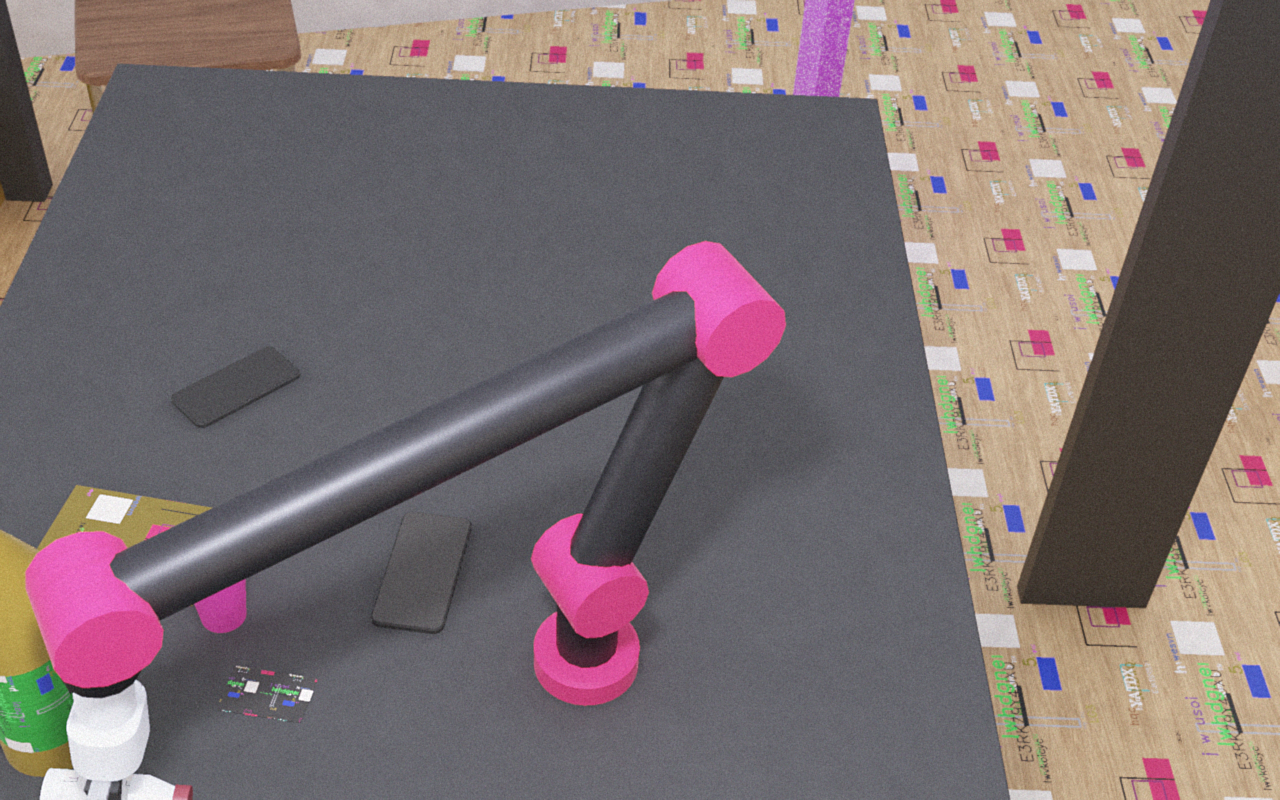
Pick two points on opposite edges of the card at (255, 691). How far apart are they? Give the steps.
Real size: about 8.4 cm
Endpoints: (225, 687), (308, 700)
Size in pixels = sqrt((308 - 225)^2 + (700 - 687)^2) = 84 px
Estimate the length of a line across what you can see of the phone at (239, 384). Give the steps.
Real size: about 14.2 cm
Endpoints: (183, 413), (288, 360)
Size in pixels = sqrt((288 - 183)^2 + (413 - 360)^2) = 118 px
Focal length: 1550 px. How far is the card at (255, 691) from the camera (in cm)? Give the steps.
Distance from the camera = focal length * real size / size in pixels = 1550 * 8.4 / 84 = 155.0 cm
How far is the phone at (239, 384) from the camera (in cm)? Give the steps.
Distance from the camera = focal length * real size / size in pixels = 1550 * 14.2 / 118 = 186.5 cm
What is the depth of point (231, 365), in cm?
187.3
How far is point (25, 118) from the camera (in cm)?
335.2
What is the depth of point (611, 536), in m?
1.43
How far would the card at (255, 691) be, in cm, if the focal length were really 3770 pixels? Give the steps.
Distance from the camera = focal length * real size / size in pixels = 3770 * 8.4 / 84 = 377.0 cm
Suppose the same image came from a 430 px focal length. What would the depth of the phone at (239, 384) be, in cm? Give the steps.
Distance from the camera = focal length * real size / size in pixels = 430 * 14.2 / 118 = 51.7 cm
